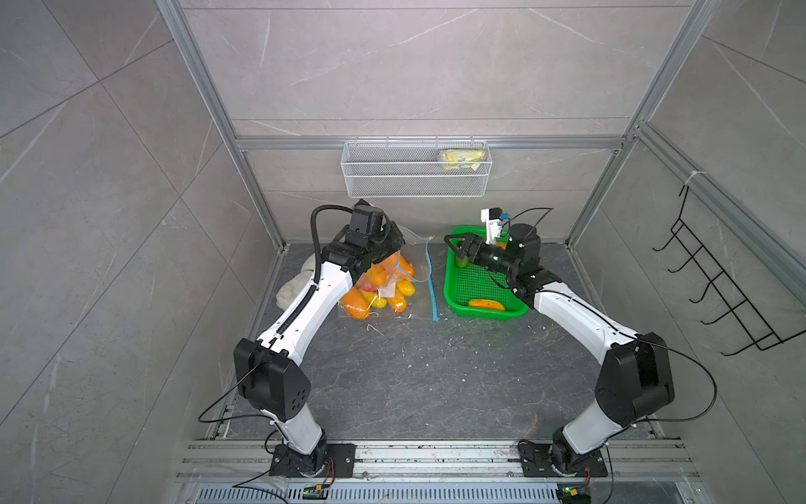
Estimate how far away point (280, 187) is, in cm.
107.2
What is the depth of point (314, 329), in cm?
50.5
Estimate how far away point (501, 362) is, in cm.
91.6
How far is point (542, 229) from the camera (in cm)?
123.7
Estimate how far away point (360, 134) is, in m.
0.929
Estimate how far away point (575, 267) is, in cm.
119.2
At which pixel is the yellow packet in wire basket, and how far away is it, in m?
(448, 155), 0.871 m
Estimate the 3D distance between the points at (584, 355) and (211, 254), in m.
1.127
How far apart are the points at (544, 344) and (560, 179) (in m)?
0.562
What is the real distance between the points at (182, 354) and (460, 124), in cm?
97.0
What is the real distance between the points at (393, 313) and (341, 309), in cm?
16.6
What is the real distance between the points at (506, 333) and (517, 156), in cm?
56.8
